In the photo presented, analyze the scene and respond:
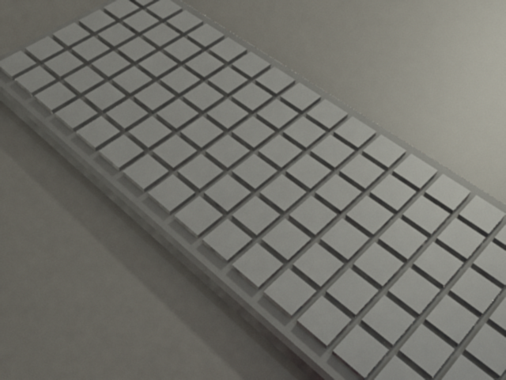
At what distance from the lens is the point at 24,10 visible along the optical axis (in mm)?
401

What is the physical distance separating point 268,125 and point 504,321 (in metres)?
0.150

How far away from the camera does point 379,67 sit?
374 mm

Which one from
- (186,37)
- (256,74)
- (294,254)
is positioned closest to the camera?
(294,254)

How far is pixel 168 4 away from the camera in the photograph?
381 mm

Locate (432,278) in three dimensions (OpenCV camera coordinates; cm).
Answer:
(7.9, 3.9, 26.3)

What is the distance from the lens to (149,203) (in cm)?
28.7

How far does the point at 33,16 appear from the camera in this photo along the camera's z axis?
398 mm

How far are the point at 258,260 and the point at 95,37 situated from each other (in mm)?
185

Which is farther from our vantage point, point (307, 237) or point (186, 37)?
point (186, 37)

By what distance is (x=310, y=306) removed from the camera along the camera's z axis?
0.838 ft

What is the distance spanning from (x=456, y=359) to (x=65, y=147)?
212mm

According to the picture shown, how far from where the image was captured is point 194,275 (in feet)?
0.916

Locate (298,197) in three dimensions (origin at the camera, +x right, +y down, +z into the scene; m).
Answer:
(0.022, 0.004, 0.288)

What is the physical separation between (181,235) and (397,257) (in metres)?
0.099

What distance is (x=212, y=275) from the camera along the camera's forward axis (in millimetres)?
265

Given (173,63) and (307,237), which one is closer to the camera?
(307,237)

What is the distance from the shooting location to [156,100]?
1.072ft

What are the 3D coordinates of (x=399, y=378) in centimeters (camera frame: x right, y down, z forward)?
(5.7, 7.3, 23.4)

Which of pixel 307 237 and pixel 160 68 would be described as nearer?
pixel 307 237

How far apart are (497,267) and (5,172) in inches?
9.75

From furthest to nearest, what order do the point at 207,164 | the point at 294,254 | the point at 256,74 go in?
1. the point at 256,74
2. the point at 207,164
3. the point at 294,254

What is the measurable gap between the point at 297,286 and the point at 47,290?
0.372 feet
